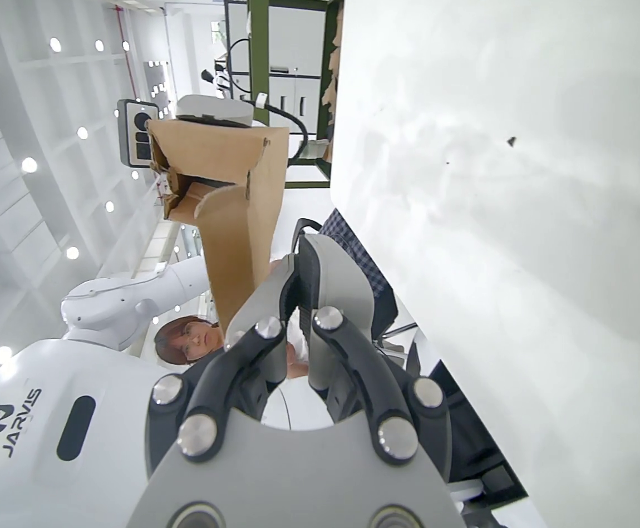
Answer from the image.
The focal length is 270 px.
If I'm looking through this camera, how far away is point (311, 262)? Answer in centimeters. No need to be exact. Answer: 11cm
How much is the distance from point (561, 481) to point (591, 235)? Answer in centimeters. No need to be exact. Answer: 21cm
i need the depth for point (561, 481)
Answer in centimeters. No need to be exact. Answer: 21cm
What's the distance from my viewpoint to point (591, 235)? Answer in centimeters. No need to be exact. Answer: 17cm
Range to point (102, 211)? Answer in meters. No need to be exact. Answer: 4.48m
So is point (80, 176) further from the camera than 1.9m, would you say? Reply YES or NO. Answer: YES
